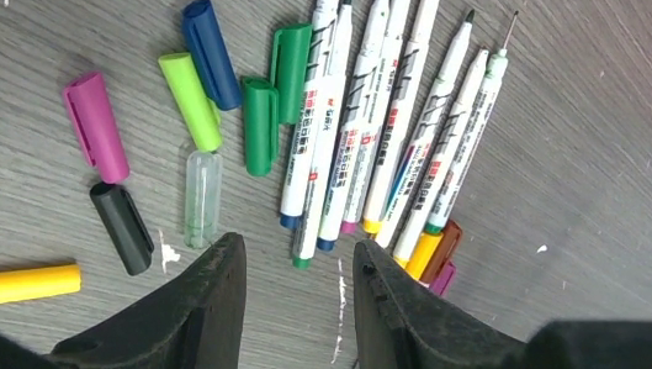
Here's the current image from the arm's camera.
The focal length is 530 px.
Q: I want the one farther from the camera, the surface at (561, 121) or the surface at (604, 285).
A: The surface at (604, 285)
Q: Distance between the surface at (105, 115) and the surface at (604, 285) please
A: 45.2 centimeters
Q: Tell me how far it is between the surface at (540, 214) and the surface at (392, 138).
A: 16.6 centimeters
Q: Camera distance of the surface at (105, 115)?
A: 18.5 centimeters
Q: Work out how far the surface at (561, 121) is from the surface at (473, 188).
A: 7.3 centimeters
Q: i need the depth for the surface at (540, 214)
A: 37.5 centimeters
